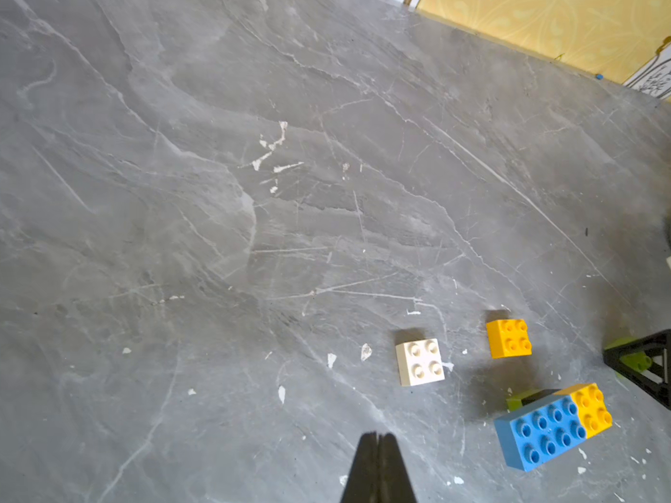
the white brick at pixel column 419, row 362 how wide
3.6 centimeters

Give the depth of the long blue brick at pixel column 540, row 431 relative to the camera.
23.1 centimeters

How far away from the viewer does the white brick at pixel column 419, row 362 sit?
26.0 centimeters

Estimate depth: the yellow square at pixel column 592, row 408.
25.3 centimeters

